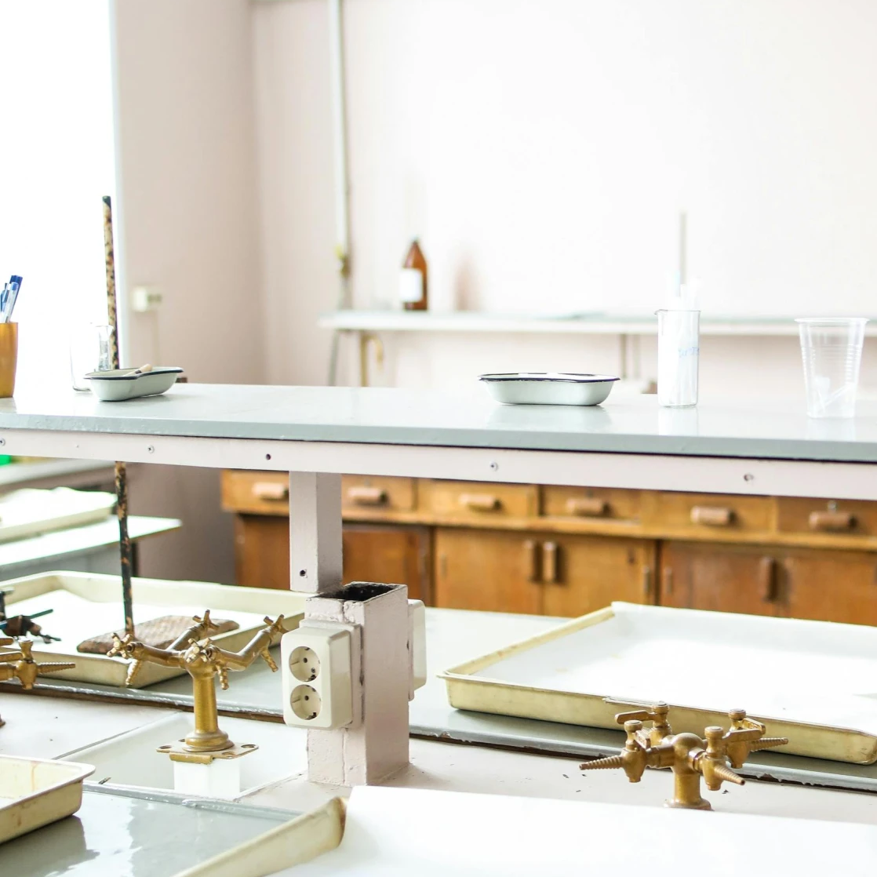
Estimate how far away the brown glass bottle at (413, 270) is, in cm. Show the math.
Endpoints: (415, 239), (416, 311)
Physical size: about 21.0 cm
Apparent size = sqrt((416 - 415)^2 + (311 - 239)^2) = 72 px
Focal length: about 1600 px
Depth = focal length * physical size / apparent size = 1600 * 21.0 / 72 = 466.7 cm
